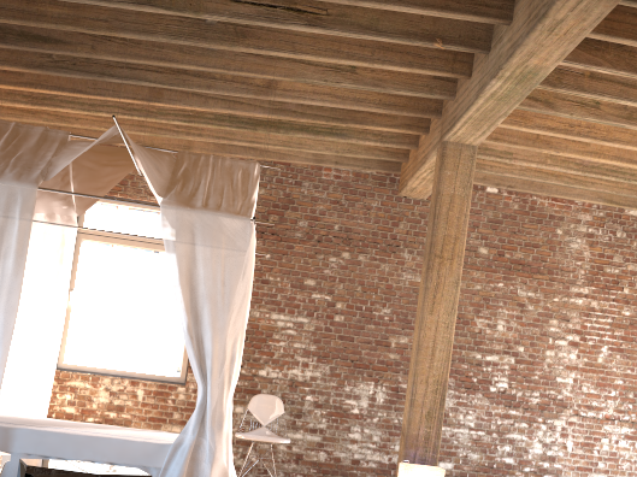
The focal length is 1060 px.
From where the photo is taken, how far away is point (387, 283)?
36.7 ft

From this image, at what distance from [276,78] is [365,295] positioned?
11.2 ft

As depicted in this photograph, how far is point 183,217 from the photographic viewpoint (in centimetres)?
755

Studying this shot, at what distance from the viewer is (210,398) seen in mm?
7442

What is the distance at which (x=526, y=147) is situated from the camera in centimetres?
960

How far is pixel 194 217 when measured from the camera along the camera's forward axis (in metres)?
7.56

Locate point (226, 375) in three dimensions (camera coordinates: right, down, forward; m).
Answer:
(-0.64, 0.96, 7.50)

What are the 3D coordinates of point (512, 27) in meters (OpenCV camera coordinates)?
(1.19, -1.30, 6.63)

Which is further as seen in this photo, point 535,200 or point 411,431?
point 535,200

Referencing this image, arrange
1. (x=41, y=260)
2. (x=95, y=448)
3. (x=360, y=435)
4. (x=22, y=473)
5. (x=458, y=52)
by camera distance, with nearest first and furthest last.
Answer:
(x=22, y=473)
(x=95, y=448)
(x=458, y=52)
(x=41, y=260)
(x=360, y=435)

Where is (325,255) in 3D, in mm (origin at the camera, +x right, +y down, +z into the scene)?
(78, 185, 11170)

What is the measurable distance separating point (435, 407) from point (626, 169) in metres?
3.45

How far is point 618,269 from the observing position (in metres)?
11.4

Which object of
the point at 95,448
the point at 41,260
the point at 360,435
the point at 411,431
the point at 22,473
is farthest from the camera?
the point at 360,435

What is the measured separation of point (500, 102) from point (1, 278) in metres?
3.59

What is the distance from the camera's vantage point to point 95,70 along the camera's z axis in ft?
28.9

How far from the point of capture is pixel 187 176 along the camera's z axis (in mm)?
8150

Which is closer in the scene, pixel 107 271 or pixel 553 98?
pixel 553 98

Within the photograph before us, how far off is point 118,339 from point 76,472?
6.49 m

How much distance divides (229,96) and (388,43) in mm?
2092

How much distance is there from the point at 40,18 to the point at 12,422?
2.77 metres

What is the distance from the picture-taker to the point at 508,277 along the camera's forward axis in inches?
444
